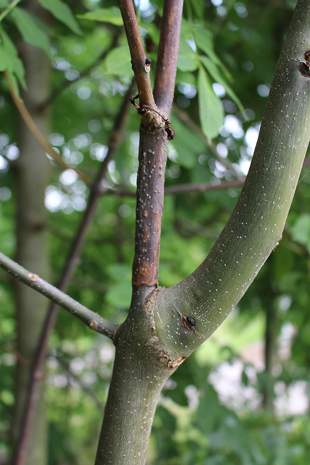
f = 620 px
the green leaf near (x=208, y=106) depth from viewpoint ... 73 cm
the surface at (x=174, y=26) camera depth ... 61 cm
the surface at (x=173, y=322) observed depth ... 59 cm
Distance (the green leaf near (x=208, y=106), the surface at (x=186, y=342)) ... 29 cm
the surface at (x=186, y=342) depth value ... 59 cm
the surface at (x=174, y=26) distance from the surface at (x=173, y=322) ... 29 cm
the surface at (x=306, y=45) depth estimate ... 58 cm
